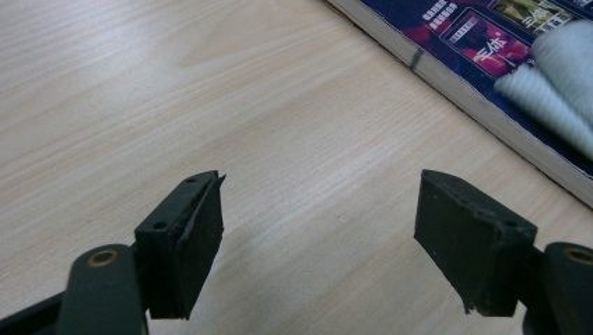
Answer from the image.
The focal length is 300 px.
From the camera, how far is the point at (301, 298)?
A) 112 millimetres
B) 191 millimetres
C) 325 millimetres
A
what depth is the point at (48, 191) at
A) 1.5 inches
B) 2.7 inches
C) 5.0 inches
C
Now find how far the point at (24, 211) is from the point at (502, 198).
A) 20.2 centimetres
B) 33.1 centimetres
A
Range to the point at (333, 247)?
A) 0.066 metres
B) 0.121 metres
B
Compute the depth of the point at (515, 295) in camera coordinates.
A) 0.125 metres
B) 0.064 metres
B
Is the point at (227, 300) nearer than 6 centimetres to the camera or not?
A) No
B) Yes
A
